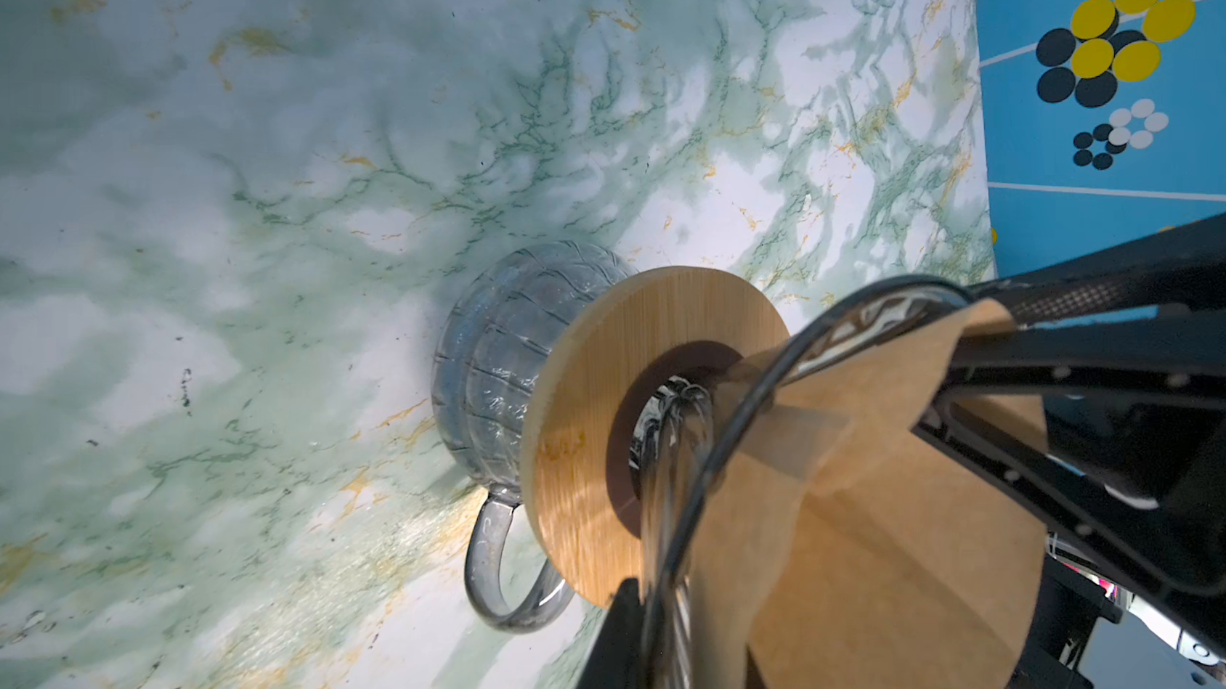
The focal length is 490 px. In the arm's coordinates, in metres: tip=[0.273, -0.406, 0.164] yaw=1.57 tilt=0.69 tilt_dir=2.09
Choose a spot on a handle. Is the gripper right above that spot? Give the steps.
Handle: pixel (499, 513)
Going straight down, the gripper lands at: (570, 512)
Error right in the image ≈ 0.012 m (measured parallel to the ground, though from here the point appears left of the landing spot)
Error up in the image ≈ -0.050 m
Image right, in the arm's axes = (cos(yaw), sin(yaw)) = (cos(1.57), sin(1.57)) = (0.001, 1.000)
Image up, in the arm's axes = (-sin(yaw), cos(yaw)) = (-1.000, 0.001)
Move = error right × image right + error up × image up = 0.012 × (0.001, 1.000) + (-0.050) × (-1.000, 0.001) = (0.050, 0.012) m
Goal = tip + move = (0.273, -0.406) + (0.050, 0.012) = (0.323, -0.394) m
Length of the move = √(0.050² + 0.012²) = 0.051 m
Lined up (within 0.02 m)? 0.051 ≥ 0.02, so no
